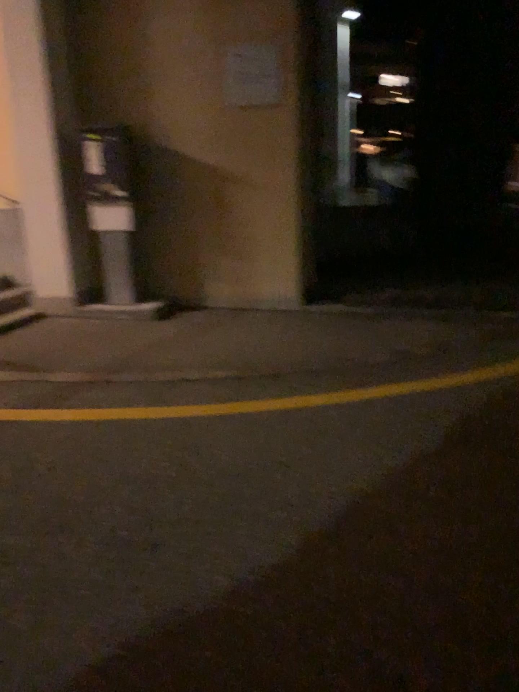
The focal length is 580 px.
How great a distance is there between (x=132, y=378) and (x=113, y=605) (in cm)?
218

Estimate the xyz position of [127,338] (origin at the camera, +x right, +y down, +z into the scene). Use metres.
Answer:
(-1.11, 0.00, 4.87)

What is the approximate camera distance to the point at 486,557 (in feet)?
7.32

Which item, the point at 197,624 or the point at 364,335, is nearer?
the point at 197,624

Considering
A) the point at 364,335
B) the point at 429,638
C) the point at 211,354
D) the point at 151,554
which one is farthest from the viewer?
the point at 364,335

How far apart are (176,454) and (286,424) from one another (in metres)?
0.70

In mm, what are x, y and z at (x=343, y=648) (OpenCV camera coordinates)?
(267, 977, 1815)

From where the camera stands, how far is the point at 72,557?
2234 mm

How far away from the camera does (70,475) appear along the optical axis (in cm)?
281

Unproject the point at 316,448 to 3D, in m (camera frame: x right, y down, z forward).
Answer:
(0.31, 0.59, 3.08)

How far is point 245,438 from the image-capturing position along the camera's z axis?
10.5 feet

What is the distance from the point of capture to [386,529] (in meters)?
2.40

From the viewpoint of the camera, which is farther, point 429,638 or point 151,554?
point 151,554

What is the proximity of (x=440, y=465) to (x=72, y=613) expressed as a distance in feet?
6.03

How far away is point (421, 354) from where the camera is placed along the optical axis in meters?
4.47

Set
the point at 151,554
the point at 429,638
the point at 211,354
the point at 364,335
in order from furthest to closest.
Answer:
the point at 364,335
the point at 211,354
the point at 151,554
the point at 429,638

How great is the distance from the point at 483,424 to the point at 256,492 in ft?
4.89

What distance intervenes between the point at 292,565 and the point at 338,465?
81 centimetres

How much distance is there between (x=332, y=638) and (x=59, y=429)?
203 cm

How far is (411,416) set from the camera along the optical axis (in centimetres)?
346

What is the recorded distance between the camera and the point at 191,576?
2.13m

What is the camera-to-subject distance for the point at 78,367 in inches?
166
